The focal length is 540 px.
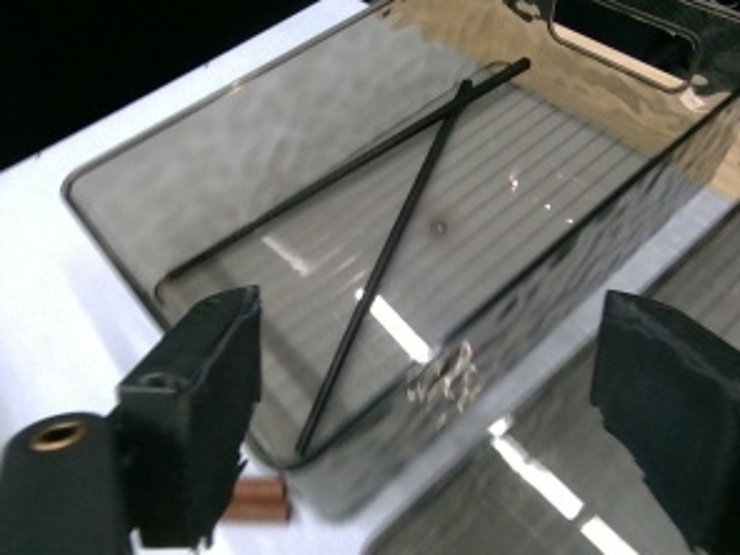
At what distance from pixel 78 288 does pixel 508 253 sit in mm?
217

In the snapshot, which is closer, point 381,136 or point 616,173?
point 616,173

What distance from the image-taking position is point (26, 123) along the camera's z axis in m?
0.378

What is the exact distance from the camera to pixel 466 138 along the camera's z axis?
1.006 ft

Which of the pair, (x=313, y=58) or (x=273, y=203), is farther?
(x=273, y=203)

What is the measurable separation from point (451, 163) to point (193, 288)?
0.151 meters

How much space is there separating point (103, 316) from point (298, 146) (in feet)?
0.425

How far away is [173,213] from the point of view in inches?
10.06

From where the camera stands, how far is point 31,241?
0.990 ft

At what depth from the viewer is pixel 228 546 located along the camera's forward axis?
0.200 meters

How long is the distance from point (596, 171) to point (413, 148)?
0.098 meters

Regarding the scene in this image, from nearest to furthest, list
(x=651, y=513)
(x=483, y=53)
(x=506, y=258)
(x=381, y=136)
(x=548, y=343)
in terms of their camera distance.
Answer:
(x=651, y=513)
(x=548, y=343)
(x=506, y=258)
(x=381, y=136)
(x=483, y=53)

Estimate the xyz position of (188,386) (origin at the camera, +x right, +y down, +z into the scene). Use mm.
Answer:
(-23, 14, 67)

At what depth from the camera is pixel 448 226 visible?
271mm

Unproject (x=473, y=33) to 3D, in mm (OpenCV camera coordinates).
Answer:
(61, -144, 320)

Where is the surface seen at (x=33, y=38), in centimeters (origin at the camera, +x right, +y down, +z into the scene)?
(-22.9, -16.3, 37.0)

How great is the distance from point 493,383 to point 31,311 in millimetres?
229

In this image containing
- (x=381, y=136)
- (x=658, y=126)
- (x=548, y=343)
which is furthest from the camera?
(x=381, y=136)

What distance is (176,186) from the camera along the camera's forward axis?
0.814 ft

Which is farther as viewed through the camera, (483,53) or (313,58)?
(483,53)

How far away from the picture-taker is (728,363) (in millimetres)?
71

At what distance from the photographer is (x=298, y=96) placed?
265 millimetres
